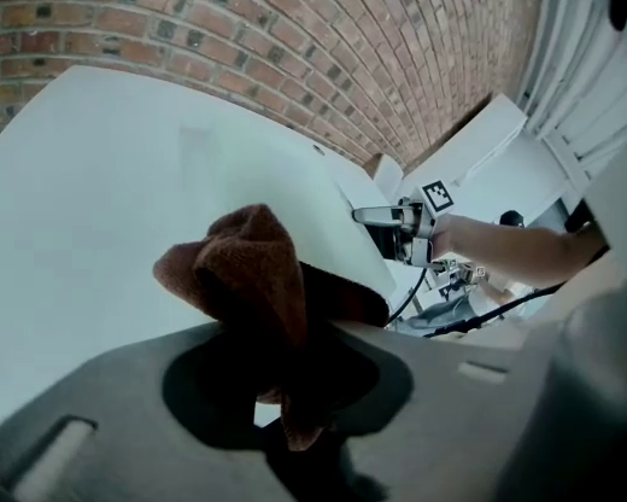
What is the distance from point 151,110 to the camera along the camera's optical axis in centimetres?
17.2

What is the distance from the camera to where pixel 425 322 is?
1.50 metres

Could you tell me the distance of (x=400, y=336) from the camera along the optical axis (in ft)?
0.22

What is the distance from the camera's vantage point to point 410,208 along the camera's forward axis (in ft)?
0.99

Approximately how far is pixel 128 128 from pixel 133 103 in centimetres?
8.6

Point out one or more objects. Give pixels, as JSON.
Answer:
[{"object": "brown cloth", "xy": [255, 273]}]

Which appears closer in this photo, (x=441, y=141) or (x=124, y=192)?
(x=124, y=192)

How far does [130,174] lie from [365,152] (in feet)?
3.36

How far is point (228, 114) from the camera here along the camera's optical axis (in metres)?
0.32

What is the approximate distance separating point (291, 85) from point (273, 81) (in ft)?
0.20

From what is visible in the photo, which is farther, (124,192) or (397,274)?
(397,274)

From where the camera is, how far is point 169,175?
0.17 m

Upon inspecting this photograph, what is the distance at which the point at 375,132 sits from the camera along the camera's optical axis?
2.522 feet

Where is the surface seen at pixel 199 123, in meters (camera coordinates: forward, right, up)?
(0.240, -0.203, 0.230)

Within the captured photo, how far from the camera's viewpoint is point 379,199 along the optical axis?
2.636 feet

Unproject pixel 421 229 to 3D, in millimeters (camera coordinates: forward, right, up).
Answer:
(288, 181, 31)

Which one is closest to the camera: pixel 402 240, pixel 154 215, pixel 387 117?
pixel 154 215

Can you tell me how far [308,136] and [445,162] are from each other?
1142 mm
